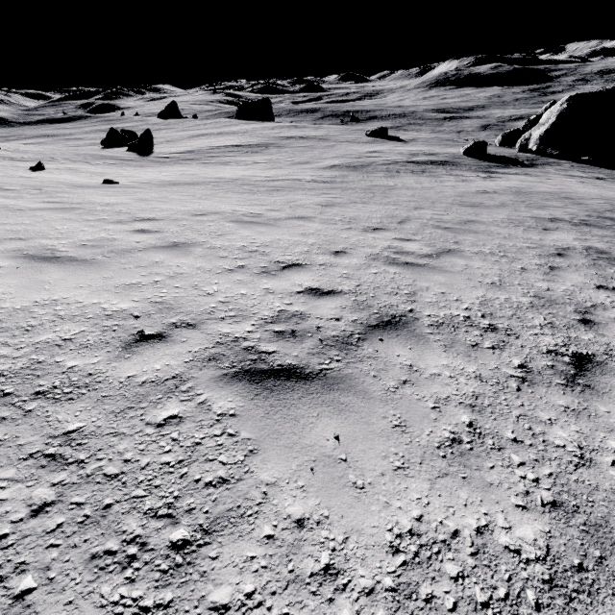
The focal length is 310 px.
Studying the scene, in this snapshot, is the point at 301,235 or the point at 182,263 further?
the point at 301,235

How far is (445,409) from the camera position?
8.89 ft

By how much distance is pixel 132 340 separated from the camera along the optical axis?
3008 millimetres

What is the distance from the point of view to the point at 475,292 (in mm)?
5145

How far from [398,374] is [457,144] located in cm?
4136

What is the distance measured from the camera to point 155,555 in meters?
1.54

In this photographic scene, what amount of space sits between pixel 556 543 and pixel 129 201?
11014 mm

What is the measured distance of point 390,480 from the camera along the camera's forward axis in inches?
81.0

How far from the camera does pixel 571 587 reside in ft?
5.43

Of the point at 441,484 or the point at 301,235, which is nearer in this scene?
the point at 441,484

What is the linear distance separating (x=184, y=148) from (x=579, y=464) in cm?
4017

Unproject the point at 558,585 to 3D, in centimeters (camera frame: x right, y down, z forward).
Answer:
(135, 150, 166)

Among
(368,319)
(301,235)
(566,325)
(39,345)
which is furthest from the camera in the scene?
(301,235)

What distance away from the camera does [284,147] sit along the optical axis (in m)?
32.7

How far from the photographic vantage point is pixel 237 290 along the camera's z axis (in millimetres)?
4336

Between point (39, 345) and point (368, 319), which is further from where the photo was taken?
point (368, 319)

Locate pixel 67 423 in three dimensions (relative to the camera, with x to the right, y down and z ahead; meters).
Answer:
(-1.65, 0.80, 2.12)

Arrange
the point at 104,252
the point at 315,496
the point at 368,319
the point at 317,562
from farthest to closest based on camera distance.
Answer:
the point at 104,252, the point at 368,319, the point at 315,496, the point at 317,562

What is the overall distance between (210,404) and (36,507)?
109cm

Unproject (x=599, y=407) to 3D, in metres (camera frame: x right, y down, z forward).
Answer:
(2.81, 0.97, 2.96)

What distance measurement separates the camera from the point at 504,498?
6.74 ft

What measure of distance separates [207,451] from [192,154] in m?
34.0

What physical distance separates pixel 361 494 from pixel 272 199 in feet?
36.6
